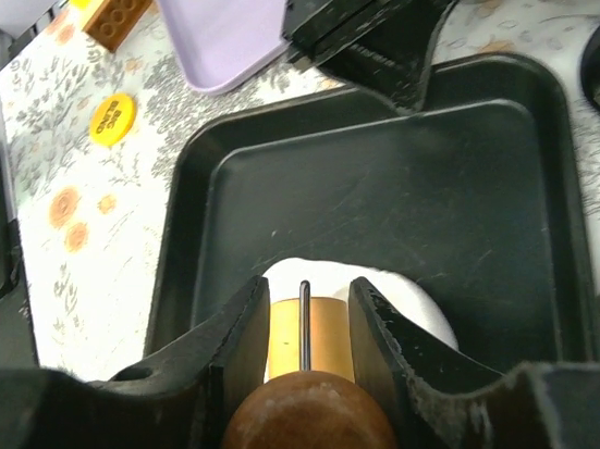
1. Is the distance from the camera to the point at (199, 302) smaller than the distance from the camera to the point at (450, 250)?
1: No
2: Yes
1: No
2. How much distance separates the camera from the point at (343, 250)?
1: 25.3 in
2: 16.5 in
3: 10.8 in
3: 10.8 in
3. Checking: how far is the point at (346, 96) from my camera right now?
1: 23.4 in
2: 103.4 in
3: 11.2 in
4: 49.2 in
3: 11.2 in
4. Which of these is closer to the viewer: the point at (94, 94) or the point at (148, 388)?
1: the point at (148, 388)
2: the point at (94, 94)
1: the point at (148, 388)
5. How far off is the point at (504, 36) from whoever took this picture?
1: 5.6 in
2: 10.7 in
2: 10.7 in
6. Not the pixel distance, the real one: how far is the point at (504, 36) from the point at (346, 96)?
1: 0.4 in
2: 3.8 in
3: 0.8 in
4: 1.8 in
2: 3.8 in
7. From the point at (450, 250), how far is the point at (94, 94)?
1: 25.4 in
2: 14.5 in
2: 14.5 in
